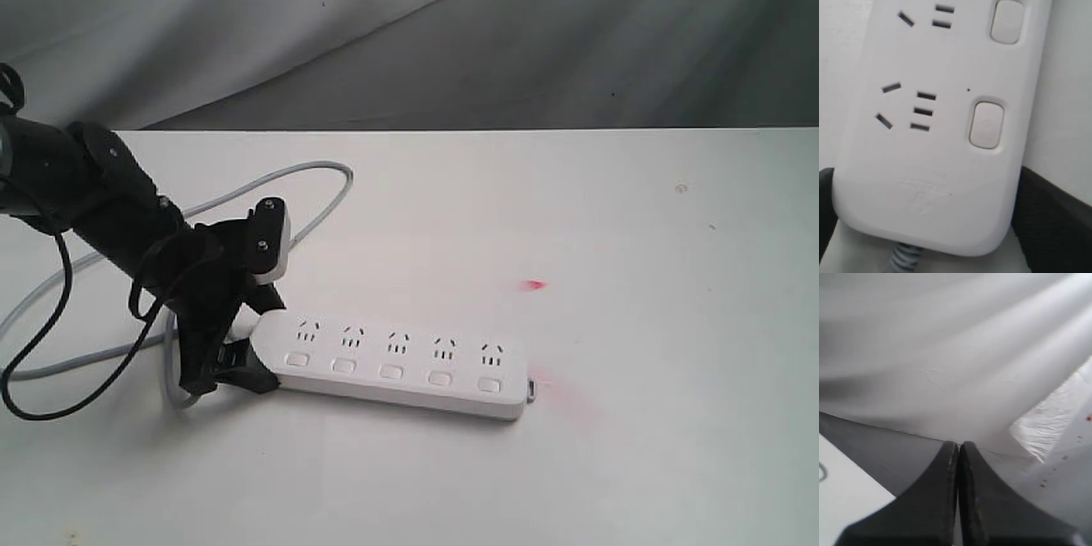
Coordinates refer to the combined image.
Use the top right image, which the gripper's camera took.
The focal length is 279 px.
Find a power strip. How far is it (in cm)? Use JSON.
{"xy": [928, 170], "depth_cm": 10.9}
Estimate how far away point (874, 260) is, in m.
0.133
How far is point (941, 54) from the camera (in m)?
0.113
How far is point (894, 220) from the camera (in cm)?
10.4
